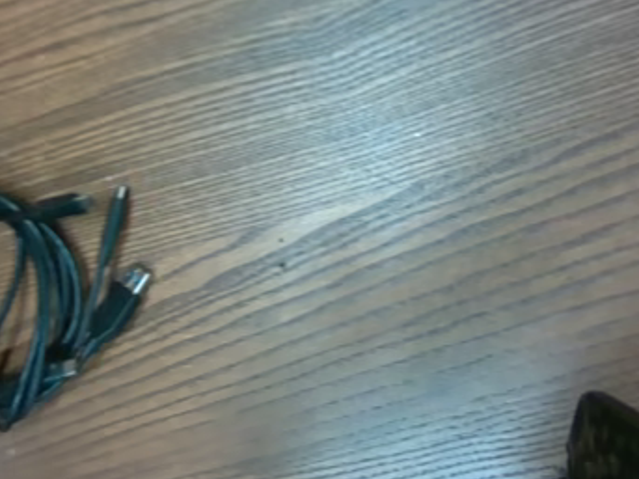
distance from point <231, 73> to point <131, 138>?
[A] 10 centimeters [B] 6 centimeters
B
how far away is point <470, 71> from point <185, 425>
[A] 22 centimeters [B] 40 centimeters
A
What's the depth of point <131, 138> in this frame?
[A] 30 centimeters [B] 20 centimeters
A
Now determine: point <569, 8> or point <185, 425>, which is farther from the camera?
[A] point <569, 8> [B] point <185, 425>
B
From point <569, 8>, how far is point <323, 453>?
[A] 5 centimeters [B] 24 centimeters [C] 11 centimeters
B
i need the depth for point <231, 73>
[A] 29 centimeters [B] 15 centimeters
A
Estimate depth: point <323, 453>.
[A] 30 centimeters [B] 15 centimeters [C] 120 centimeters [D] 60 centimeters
A
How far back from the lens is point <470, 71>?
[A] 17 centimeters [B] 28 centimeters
B
